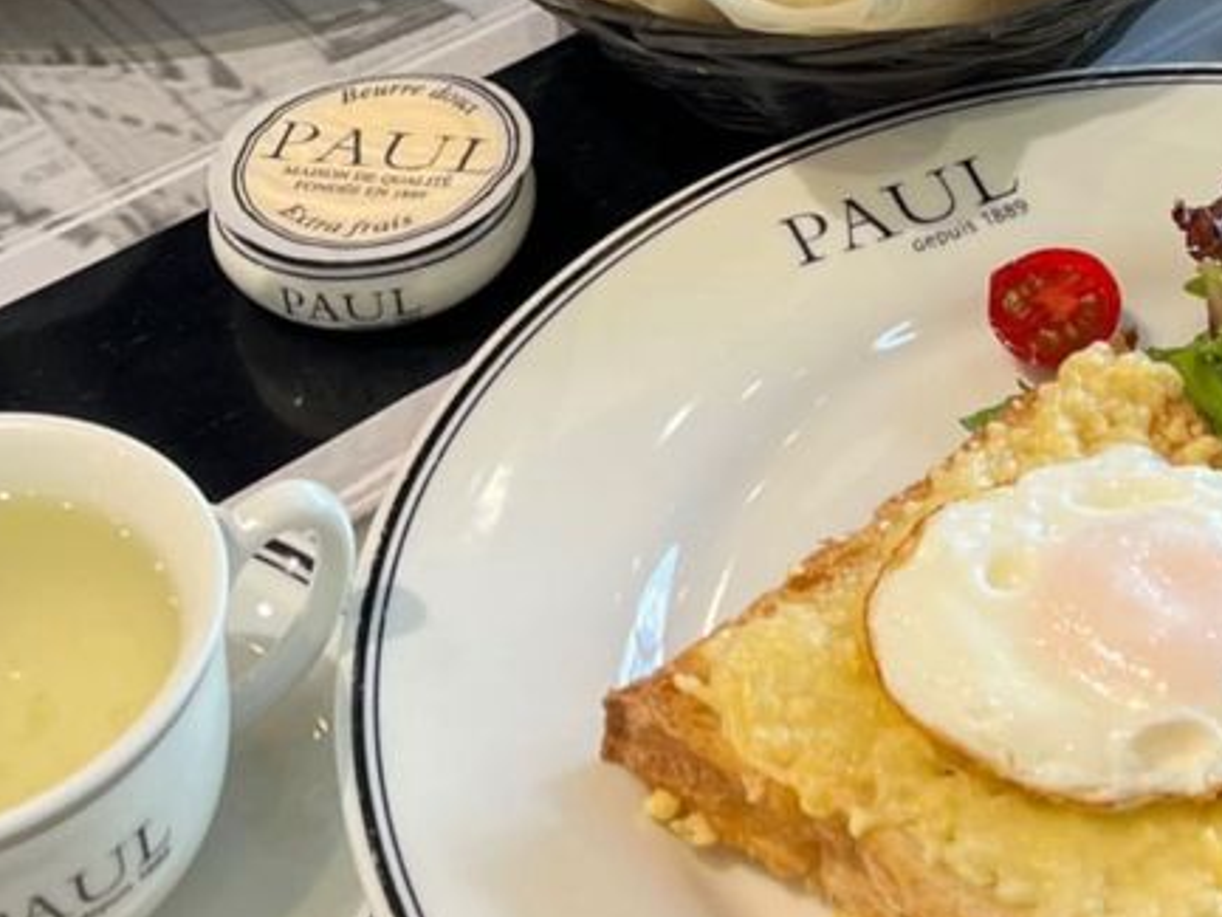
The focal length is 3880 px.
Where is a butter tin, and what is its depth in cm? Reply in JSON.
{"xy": [371, 198], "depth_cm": 82.3}
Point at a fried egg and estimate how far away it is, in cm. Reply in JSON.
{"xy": [1113, 627], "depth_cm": 65.9}
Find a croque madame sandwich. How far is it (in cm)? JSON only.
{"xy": [1121, 754], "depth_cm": 64.4}
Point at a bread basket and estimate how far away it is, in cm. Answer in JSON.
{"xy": [924, 57], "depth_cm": 80.2}
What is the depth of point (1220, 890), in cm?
63.4
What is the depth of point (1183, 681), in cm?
65.1
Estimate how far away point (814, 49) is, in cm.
80.2
